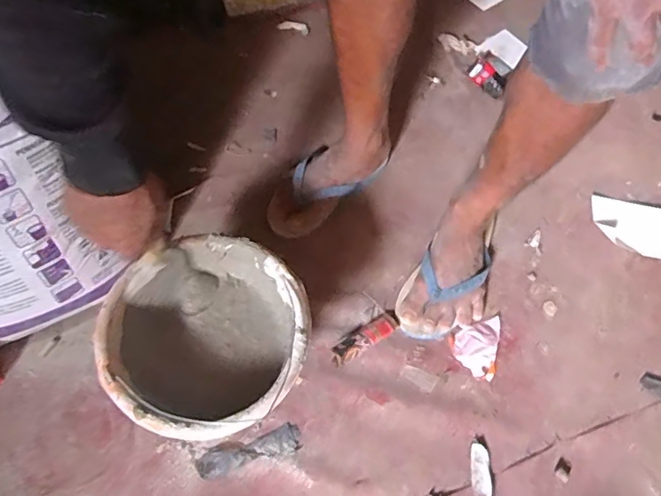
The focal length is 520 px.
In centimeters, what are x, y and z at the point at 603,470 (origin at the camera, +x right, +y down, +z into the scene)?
(36.0, 29.3, 68.5)

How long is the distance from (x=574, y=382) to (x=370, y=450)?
31.2 cm

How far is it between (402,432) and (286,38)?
84.4 centimetres

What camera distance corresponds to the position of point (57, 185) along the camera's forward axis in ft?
1.985

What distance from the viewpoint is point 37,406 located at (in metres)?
0.702

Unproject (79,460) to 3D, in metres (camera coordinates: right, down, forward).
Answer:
(-0.323, 0.273, 0.669)

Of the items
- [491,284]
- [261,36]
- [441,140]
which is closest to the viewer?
[491,284]

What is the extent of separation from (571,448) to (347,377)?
0.315 metres

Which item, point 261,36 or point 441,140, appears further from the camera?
point 261,36

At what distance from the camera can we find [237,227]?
0.902m

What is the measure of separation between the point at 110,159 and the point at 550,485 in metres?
0.649

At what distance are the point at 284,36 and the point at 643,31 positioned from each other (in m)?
0.820

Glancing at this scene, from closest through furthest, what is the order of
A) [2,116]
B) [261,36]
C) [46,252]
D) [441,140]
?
[2,116]
[46,252]
[441,140]
[261,36]

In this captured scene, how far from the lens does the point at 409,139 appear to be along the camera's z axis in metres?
0.988

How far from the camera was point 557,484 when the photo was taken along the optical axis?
2.210ft

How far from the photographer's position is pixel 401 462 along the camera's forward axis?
2.263 ft

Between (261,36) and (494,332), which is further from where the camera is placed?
(261,36)

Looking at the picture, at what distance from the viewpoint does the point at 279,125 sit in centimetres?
100.3

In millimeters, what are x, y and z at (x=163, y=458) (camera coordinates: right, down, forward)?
(-218, 274, 678)

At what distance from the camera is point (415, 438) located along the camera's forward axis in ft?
2.311

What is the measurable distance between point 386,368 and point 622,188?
540mm

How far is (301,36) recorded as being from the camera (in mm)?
1134

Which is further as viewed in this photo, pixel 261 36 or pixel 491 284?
pixel 261 36
